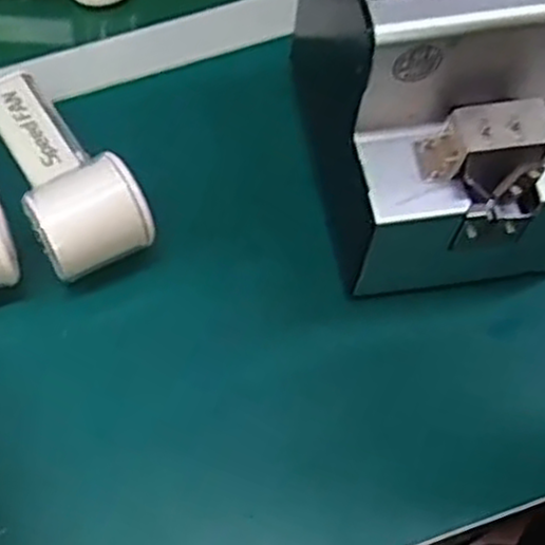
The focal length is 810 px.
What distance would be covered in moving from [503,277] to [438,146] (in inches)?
3.91

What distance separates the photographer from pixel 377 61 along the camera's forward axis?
0.393m

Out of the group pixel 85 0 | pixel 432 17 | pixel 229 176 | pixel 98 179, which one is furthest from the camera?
pixel 85 0

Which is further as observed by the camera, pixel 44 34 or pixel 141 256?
pixel 44 34

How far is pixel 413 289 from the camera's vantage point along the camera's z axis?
0.479 meters

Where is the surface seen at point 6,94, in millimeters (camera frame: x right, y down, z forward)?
(-165, -110, 499)

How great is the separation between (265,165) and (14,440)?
0.229 m

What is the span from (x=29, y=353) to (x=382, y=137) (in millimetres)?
224

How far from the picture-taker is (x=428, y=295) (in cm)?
47.9

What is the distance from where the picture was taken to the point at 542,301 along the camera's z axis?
19.04 inches

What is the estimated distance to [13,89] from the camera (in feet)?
1.645

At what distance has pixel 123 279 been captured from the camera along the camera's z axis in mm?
476

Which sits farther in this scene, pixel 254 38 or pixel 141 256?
pixel 254 38

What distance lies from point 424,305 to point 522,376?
0.067 metres

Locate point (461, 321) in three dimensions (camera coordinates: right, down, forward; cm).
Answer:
(10.7, 3.0, 48.0)

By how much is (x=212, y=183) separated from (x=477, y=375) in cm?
19.3

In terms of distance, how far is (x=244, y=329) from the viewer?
0.470m

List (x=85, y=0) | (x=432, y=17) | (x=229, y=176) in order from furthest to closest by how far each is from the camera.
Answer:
1. (x=85, y=0)
2. (x=229, y=176)
3. (x=432, y=17)

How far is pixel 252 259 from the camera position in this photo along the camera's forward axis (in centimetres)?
48.5

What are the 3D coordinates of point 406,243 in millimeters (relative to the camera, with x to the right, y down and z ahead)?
(73, -15, 471)

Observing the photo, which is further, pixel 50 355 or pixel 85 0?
pixel 85 0

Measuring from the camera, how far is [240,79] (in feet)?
1.805

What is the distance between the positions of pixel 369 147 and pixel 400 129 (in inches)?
0.74
